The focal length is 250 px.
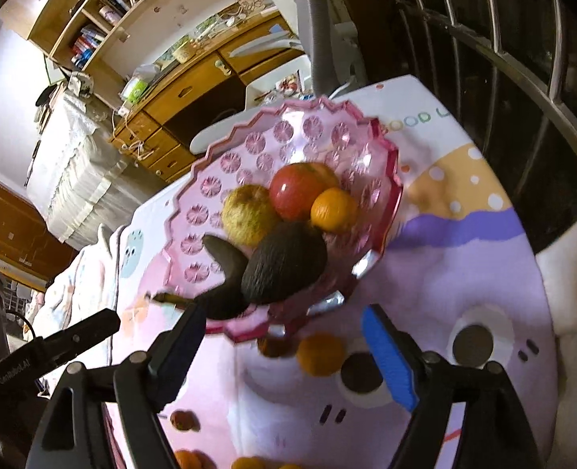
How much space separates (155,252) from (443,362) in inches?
17.95

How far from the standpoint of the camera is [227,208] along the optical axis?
253 mm

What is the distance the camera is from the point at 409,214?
222mm

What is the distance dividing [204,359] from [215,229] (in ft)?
0.551

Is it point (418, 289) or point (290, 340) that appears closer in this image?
point (418, 289)

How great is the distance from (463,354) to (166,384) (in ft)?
0.695

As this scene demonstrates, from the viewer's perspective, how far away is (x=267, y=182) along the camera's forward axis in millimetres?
321

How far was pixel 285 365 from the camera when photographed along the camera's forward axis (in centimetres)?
21.8

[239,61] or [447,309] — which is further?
[239,61]

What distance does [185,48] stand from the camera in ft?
2.598

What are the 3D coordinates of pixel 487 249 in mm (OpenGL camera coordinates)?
(183, -12, -170)

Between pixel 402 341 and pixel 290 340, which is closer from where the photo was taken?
pixel 402 341

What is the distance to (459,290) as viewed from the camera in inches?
6.75

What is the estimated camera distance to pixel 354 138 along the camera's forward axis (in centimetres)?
22.9

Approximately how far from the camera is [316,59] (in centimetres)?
35.7

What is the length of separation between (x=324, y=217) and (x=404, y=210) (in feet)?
0.305

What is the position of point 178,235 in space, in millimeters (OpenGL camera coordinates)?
(-138, -1, -287)

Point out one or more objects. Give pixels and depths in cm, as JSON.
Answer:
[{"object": "blackened banana", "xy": [227, 269], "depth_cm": 23.4}, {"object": "red apple", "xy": [297, 191], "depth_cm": 22.0}, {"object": "dark avocado", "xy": [283, 265], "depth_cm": 17.5}, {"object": "pink scalloped fruit bowl", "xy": [266, 133], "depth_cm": 30.5}, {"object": "yellow pear", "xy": [249, 214], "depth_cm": 24.1}]
